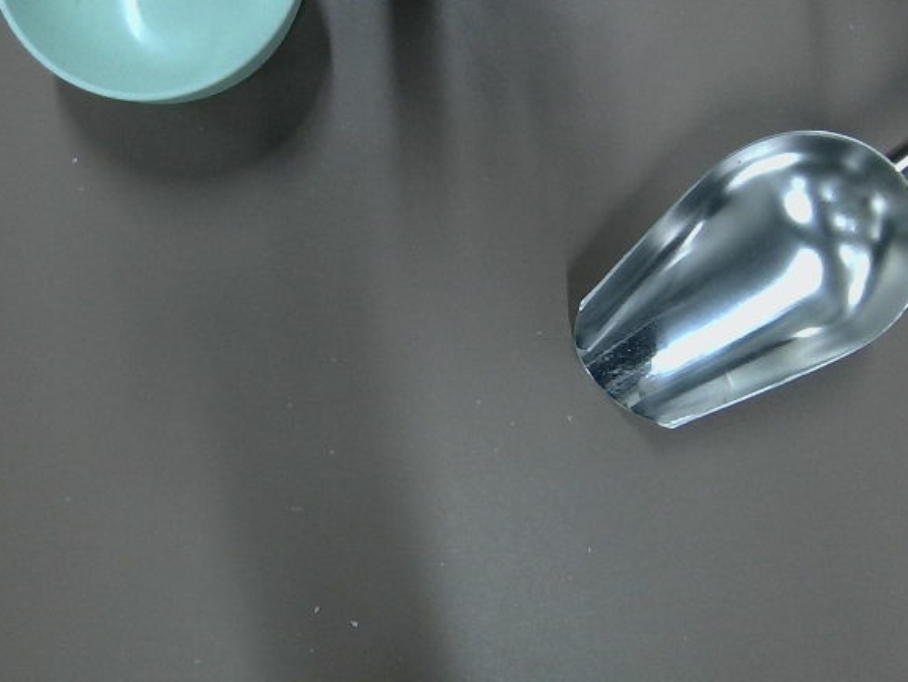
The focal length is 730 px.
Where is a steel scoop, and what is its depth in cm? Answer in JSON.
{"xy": [787, 260], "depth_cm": 30.9}
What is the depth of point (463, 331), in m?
0.34
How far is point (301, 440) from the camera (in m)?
0.35
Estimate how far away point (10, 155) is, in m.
0.35
